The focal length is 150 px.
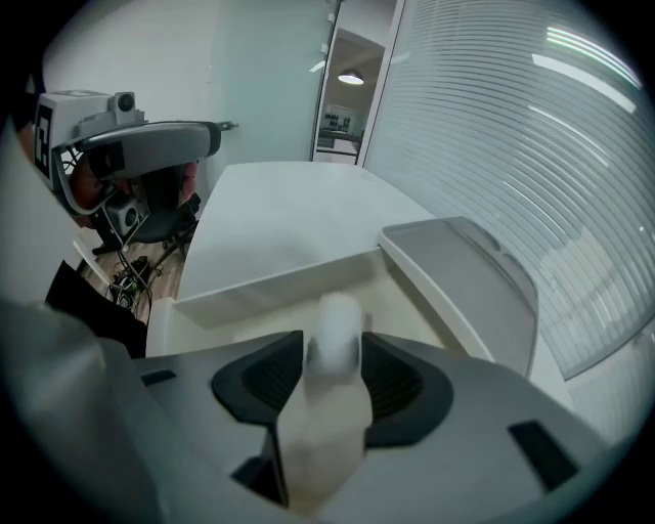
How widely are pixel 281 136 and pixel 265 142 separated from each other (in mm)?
145

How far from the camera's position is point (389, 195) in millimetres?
423

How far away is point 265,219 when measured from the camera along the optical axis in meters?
0.246

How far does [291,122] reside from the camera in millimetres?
1002

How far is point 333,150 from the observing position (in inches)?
78.97

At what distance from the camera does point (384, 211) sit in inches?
13.41

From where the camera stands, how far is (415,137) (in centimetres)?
40.7

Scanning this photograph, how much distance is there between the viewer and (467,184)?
0.312 m

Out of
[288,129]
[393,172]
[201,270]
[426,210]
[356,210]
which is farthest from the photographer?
[288,129]

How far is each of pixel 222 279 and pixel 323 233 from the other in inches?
6.16

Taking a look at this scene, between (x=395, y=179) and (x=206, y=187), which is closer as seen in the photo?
(x=395, y=179)

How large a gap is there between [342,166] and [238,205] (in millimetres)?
491

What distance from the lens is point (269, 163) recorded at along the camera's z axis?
1.655 ft

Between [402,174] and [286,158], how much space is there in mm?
1134

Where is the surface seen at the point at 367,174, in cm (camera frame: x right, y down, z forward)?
(14.7, -33.0, 56.4)

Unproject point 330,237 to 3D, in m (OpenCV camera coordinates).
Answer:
(-0.001, -0.030, 0.237)

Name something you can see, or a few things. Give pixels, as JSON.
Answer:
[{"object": "box floor", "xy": [246, 313]}]

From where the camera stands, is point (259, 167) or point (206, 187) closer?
point (259, 167)
